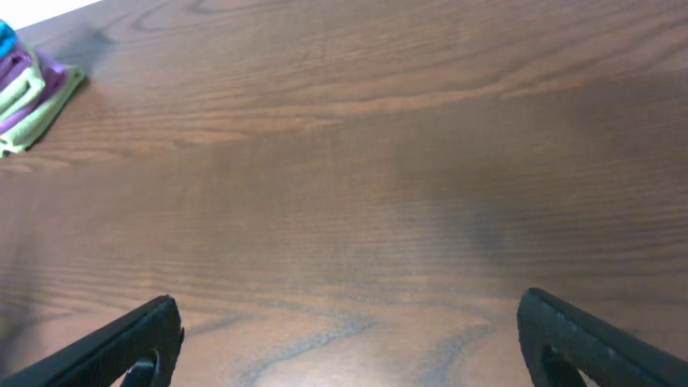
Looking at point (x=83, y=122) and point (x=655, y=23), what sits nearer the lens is point (x=655, y=23).
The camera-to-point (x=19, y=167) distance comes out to 0.487 metres.
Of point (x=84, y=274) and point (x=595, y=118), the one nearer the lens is point (x=595, y=118).
